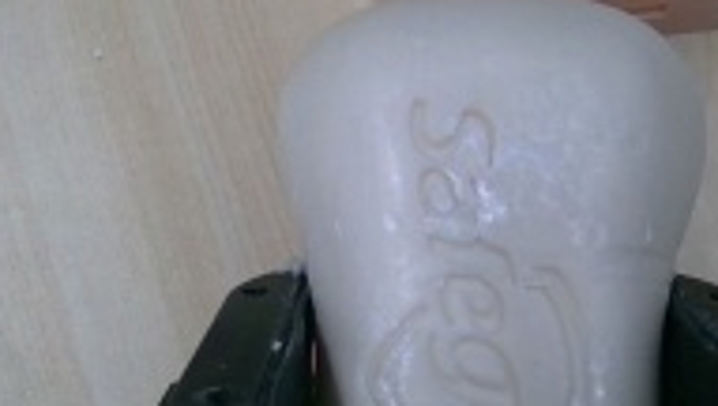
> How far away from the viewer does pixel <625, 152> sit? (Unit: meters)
0.08m.
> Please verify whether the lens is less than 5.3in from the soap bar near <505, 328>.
Yes.
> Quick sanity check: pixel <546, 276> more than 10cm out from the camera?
No.
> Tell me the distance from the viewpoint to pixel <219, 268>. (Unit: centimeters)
17cm.
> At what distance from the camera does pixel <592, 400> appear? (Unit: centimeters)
7cm.
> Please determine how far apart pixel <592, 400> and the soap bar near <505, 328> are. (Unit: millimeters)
10mm.
